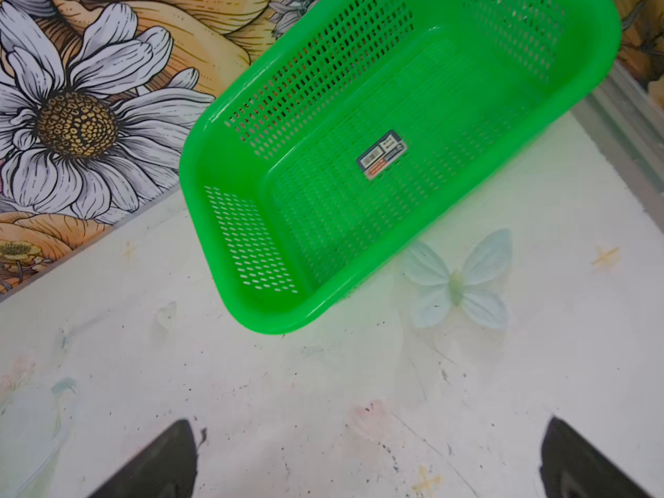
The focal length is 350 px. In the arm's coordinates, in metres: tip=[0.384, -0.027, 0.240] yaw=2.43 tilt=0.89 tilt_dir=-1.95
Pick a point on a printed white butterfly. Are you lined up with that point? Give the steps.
Printed white butterfly: at (448, 290)
Spot straight below the gripper: (466, 396)
Offset right in the picture ≈ -0.008 m
Offset up in the picture ≈ 0.086 m
Picture right, in the arm's axes = (cos(yaw), sin(yaw)) = (cos(2.43), sin(2.43)) = (-0.757, 0.653)
Picture up, in the arm's axes = (-sin(yaw), cos(yaw)) = (-0.653, -0.757)
Move = offset right × picture right + offset up × picture up = -0.008 × (-0.757, 0.653) + 0.086 × (-0.653, -0.757) = (-0.050, -0.070) m
Goal = tip + move = (0.384, -0.027) + (-0.050, -0.070) = (0.334, -0.097) m
Length of the move = √((-0.050)² + (-0.070)²) = 0.086 m
Lined up (within 0.02 m)? 0.086 ≥ 0.02, so no
